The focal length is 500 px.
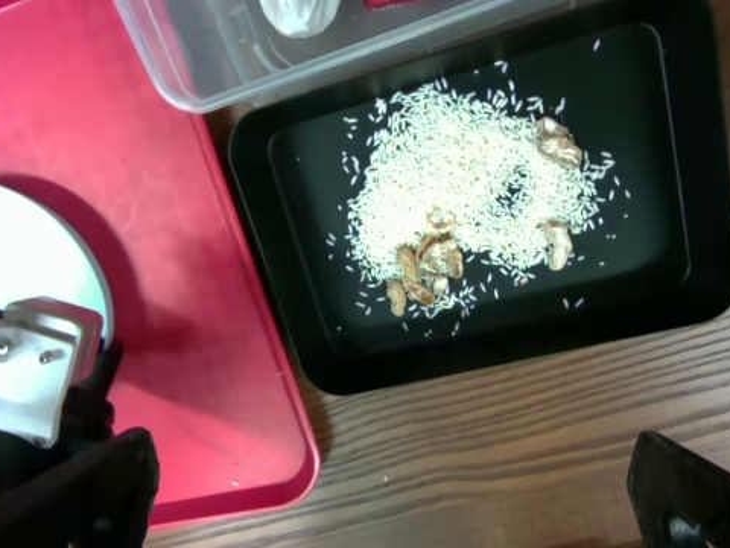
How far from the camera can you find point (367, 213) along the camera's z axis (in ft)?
1.076

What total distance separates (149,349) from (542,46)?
34.4cm

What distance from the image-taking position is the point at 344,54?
0.703ft

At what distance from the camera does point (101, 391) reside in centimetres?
32.3

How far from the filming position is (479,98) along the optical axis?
0.298m

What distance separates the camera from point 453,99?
11.82 inches

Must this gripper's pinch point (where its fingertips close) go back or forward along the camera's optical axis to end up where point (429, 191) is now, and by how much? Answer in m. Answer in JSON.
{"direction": "forward", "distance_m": 0.222}

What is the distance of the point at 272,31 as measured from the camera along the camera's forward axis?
0.307 m

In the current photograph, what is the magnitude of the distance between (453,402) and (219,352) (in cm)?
17.7

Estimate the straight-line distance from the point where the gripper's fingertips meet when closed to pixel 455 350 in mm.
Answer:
250

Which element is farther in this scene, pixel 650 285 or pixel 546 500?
pixel 546 500

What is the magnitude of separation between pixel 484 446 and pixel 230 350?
201 mm

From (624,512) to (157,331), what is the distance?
374 mm

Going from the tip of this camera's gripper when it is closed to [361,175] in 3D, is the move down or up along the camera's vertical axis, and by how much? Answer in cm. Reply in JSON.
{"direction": "up", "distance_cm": 9.9}

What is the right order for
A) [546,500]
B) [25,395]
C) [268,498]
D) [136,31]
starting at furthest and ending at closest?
[268,498] > [546,500] > [25,395] > [136,31]

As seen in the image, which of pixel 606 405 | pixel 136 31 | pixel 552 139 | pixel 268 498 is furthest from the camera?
pixel 268 498

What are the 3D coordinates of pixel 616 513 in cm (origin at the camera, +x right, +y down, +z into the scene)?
(18.8, 17.9, 35.7)

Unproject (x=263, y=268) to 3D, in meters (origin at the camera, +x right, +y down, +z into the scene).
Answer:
(-0.070, -0.004, 0.350)

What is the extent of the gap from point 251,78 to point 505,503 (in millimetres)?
351

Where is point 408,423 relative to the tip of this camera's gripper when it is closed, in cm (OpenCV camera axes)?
(2.7, 7.7, 27.1)

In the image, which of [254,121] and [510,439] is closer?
[254,121]

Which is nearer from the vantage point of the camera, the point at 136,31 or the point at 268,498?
the point at 136,31

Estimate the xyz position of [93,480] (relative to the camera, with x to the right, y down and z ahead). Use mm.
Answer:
(-42, 32, 78)

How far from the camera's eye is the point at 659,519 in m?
0.082

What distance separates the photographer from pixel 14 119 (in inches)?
13.87

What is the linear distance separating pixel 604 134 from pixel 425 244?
129mm

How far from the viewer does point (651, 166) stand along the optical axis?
292 millimetres
